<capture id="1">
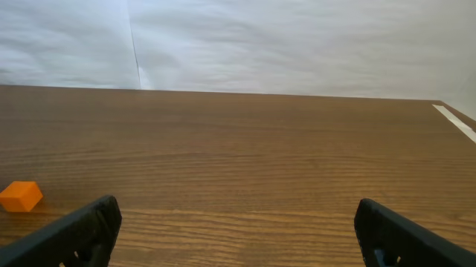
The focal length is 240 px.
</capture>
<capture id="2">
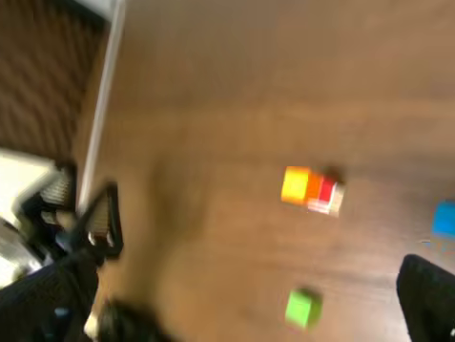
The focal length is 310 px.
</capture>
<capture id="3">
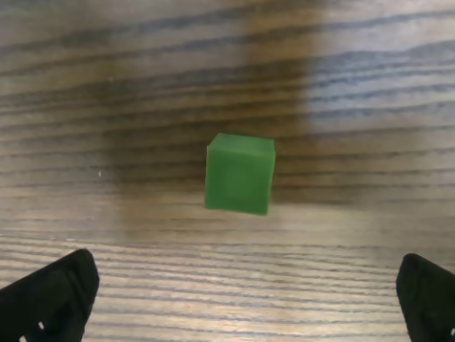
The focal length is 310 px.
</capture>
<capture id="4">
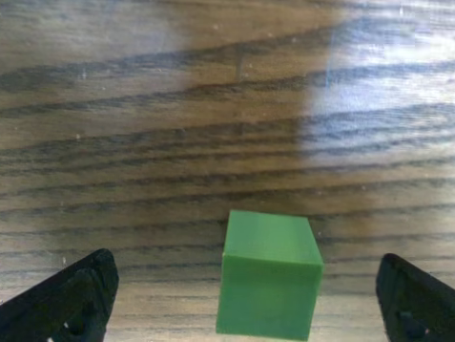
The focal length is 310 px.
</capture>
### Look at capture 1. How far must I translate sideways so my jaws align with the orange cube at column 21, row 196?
Left 259mm

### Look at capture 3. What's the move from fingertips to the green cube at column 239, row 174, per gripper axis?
Left 3mm, up 16mm, forward 34mm

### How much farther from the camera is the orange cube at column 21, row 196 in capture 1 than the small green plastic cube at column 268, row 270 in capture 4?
206mm

